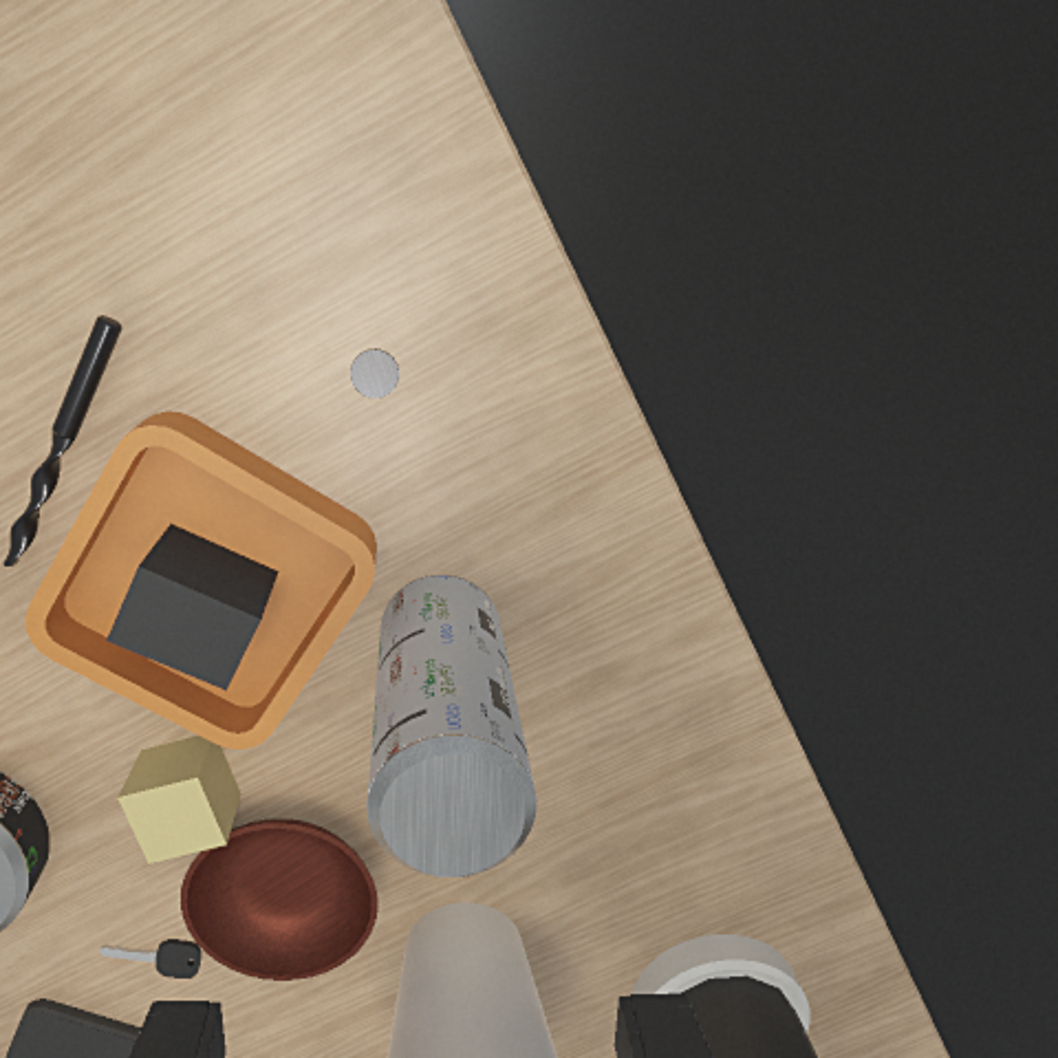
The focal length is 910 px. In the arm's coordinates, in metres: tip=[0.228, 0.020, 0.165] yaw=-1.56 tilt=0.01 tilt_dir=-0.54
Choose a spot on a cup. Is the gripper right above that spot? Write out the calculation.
Cup: pixel (468, 990)
Spot straight below the gripper: (415, 501)
Error right in the picture ~ 0.023 m
Error up in the picture ~ -0.206 m
Picture right, in the arm's axes = (cos(yaw), sin(yaw)) = (cos(-1.56), sin(-1.56)) = (0.011, -1.000)
Picture up, in the arm's axes = (-sin(yaw), cos(yaw)) = (1.000, 0.011)
Move = error right * picture right + error up * picture up = 0.023 * (0.011, -1.000) + (-0.206) * (1.000, 0.011) = (-0.206, -0.025) m
Goal = tip + move = (0.228, 0.020) + (-0.206, -0.025) = (0.022, -0.005) m
Length of the move = sqrt((-0.206)**2 + (-0.025)**2) = 0.208 m
Lined up (within 0.02 m)? 0.208 >= 0.02, so no
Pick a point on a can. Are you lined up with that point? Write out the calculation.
Can: pixel (446, 735)
Spot straight below the gripper: (415, 501)
Error right in the picture ~ 0.009 m
Error up in the picture ~ -0.032 m
Picture right, in the arm's axes = (cos(yaw), sin(yaw)) = (cos(-1.56), sin(-1.56)) = (0.011, -1.000)
Picture up, in the arm's axes = (-sin(yaw), cos(yaw)) = (1.000, 0.011)
Move = error right * picture right + error up * picture up = 0.009 * (0.011, -1.000) + (-0.032) * (1.000, 0.011) = (-0.032, -0.009) m
Goal = tip + move = (0.228, 0.020) + (-0.032, -0.009) = (0.196, 0.011) m
Length of the move = sqrt((-0.032)**2 + (-0.009)**2) = 0.033 m
Lined up (within 0.02 m)? 0.033 >= 0.02, so no
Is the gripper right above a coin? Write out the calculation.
Coin: pixel (375, 373)
Spot straight below the gripper: (415, 501)
Error right in the picture ~ -0.015 m
Error up in the picture ~ 0.055 m
Picture right, in the arm's axes = (cos(yaw), sin(yaw)) = (cos(-1.56), sin(-1.56)) = (0.011, -1.000)
Picture up, in the arm's axes = (-sin(yaw), cos(yaw)) = (1.000, 0.011)
Move = error right * picture right + error up * picture up = -0.015 * (0.011, -1.000) + 0.055 * (1.000, 0.011) = (0.055, 0.016) m
Goal = tip + move = (0.228, 0.020) + (0.055, 0.016) = (0.283, 0.036) m
Length of the move = sqrt(0.055**2 + 0.016**2) = 0.057 m
Lined up (within 0.02 m)? 0.057 >= 0.02, so no
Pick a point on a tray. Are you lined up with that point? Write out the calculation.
Tray: pixel (228, 523)
Spot straight below the gripper: (415, 501)
Error right in the picture ~ -0.079 m
Error up in the picture ~ -0.008 m
Picture right, in the arm's axes = (cos(yaw), sin(yaw)) = (cos(-1.56), sin(-1.56)) = (0.011, -1.000)
Picture up, in the arm's axes = (-sin(yaw), cos(yaw)) = (1.000, 0.011)
Move = error right * picture right + error up * picture up = -0.079 * (0.011, -1.000) + (-0.008) * (1.000, 0.011) = (-0.009, 0.079) m
Goal = tip + move = (0.228, 0.020) + (-0.009, 0.079) = (0.219, 0.099) m
Length of the move = sqrt((-0.009)**2 + 0.079**2) = 0.080 m
Lined up (within 0.02 m)? 0.080 >= 0.02, so no
